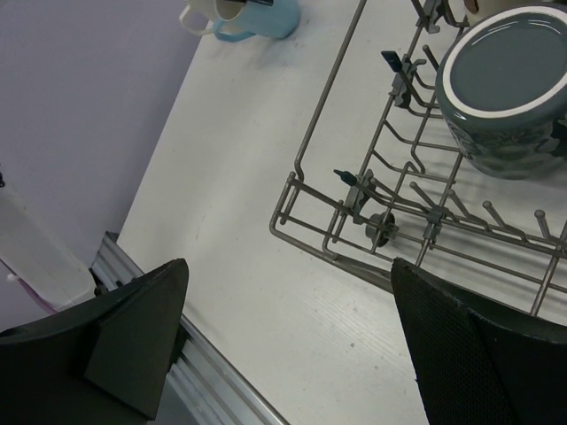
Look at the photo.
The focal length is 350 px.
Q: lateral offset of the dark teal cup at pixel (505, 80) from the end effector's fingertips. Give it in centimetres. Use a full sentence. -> The lateral offset of the dark teal cup at pixel (505, 80) from the gripper fingertips is 12.6 centimetres to the right.
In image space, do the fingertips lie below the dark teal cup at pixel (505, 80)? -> Yes.
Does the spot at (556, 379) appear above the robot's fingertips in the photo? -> No.
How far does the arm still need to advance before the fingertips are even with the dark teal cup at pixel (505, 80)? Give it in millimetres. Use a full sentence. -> Moving straight along its axis, the tool tip reaches the level of the dark teal cup at pixel (505, 80) after 108 millimetres.
